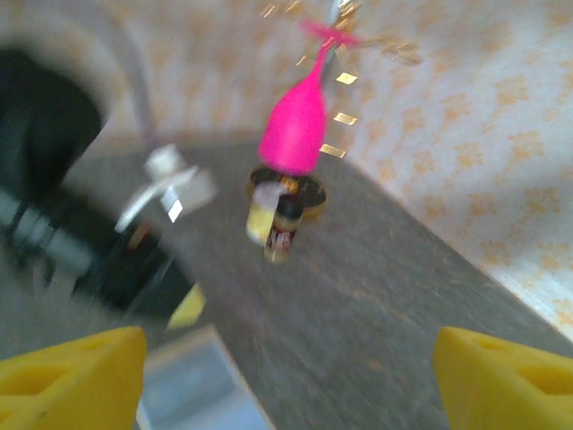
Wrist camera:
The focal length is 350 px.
distance camera the surface at (x=78, y=40)
57.8 cm.
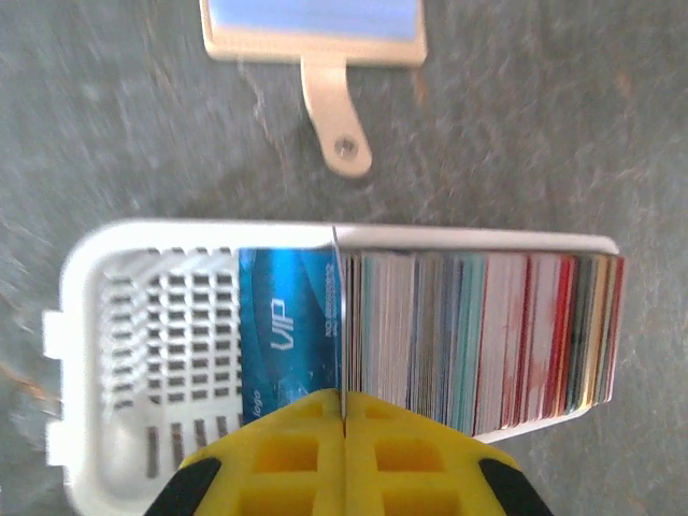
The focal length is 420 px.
distance camera the surface at (x=371, y=181)
21.0 cm.
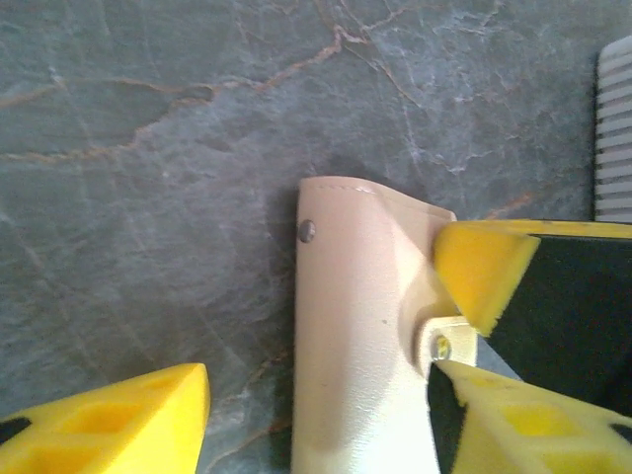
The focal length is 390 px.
distance camera the surface at (x=259, y=97)
11.7 cm.
